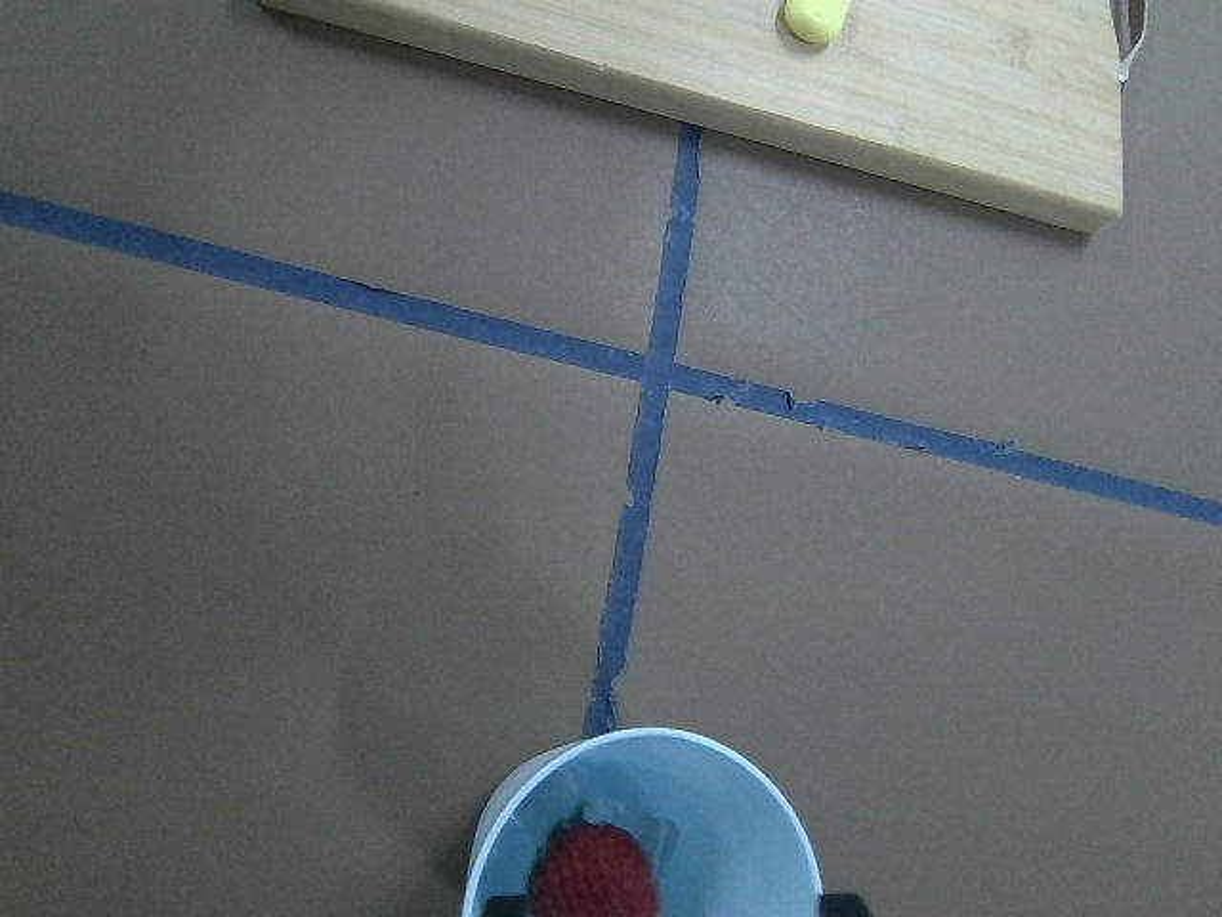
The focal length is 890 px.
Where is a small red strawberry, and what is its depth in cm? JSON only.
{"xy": [592, 870], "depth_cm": 22.4}
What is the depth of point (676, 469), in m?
0.294
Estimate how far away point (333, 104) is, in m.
0.293
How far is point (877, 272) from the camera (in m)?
0.330
